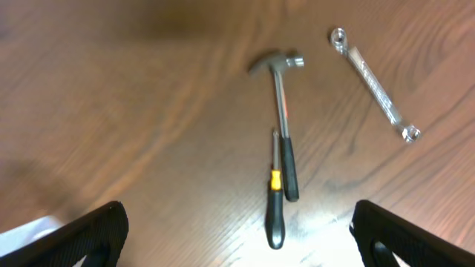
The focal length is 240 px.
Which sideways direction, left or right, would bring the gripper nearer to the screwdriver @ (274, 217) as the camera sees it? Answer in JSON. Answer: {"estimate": "right"}
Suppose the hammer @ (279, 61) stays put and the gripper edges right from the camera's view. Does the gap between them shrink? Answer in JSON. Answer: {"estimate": "yes"}
